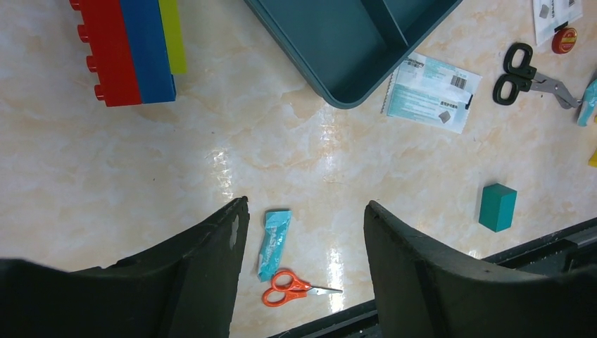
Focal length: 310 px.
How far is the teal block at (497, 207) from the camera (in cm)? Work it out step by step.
Physical size ≈ 5.6 cm
Opposite edges: (493, 230), (501, 185)
Apparent size = √((501 − 493)² + (230 − 185)²) = 46 px
Depth = focal length × physical size ÷ apparent size = 310 × 5.6 ÷ 46 = 37.7 cm
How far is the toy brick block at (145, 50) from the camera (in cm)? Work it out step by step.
Physical size ≈ 1.9 cm
Opposite edges: (131, 53), (166, 46)
Apparent size = √((166 − 131)² + (53 − 46)²) = 36 px
Depth = focal length × physical size ÷ apparent size = 310 × 1.9 ÷ 36 = 16.4 cm
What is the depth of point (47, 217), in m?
0.211
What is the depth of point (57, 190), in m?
0.208
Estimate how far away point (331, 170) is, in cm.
28.0
